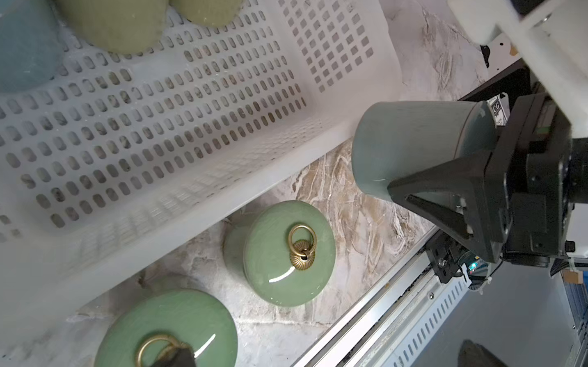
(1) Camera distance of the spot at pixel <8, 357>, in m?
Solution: 0.211 metres, roughly.
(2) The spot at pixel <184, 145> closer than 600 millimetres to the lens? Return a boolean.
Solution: true
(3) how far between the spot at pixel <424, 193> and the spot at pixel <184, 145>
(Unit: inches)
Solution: About 8.4 inches, straight-line.
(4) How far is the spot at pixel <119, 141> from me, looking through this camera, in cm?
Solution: Somewhere near 25.3 centimetres.
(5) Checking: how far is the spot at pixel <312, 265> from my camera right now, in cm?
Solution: I'd estimate 21.5 centimetres.
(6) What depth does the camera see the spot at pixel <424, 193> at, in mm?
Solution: About 174 millimetres.
